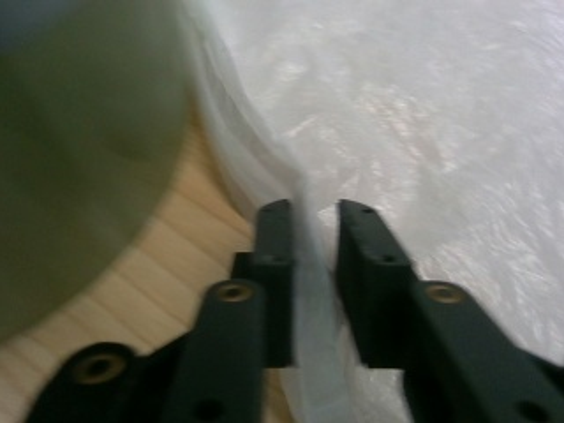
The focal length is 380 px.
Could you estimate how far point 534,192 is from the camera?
0.11 m

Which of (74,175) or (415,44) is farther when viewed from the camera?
(415,44)

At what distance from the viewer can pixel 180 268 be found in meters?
0.11

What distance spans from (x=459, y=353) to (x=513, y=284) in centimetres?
5.4

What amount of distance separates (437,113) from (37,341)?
0.14m

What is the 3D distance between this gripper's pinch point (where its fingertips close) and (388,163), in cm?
3.1

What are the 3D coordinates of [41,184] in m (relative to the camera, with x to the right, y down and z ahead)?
(-0.049, -0.006, 0.077)

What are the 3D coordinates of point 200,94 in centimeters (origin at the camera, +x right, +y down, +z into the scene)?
(-2.6, -3.8, 12.3)

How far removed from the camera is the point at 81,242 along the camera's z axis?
9.6 cm

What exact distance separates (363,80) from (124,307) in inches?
4.25

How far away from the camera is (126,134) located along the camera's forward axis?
95 millimetres

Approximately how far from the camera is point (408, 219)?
10.3 cm

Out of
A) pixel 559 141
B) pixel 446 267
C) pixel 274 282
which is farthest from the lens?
pixel 559 141

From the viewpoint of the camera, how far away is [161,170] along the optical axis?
0.12 metres

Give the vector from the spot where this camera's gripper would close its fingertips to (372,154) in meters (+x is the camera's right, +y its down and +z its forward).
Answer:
(0.019, -0.024, 0.003)

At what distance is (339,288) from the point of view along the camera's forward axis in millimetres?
91

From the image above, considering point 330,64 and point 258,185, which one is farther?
point 330,64

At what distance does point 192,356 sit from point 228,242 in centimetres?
6.5

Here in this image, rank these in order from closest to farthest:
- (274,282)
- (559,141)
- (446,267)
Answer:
(274,282) < (446,267) < (559,141)

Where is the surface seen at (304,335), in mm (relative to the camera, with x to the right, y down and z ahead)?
(5, 28, 86)

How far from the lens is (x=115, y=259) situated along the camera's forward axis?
11.1cm

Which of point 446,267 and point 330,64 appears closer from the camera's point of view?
point 446,267

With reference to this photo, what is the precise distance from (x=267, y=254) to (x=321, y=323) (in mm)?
26

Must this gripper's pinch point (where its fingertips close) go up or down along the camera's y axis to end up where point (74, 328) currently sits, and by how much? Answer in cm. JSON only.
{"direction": "down", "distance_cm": 2.5}

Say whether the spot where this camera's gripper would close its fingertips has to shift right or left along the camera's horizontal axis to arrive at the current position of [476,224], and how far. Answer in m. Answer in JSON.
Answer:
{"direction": "right", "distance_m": 0.043}

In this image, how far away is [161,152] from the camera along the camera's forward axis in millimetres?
114
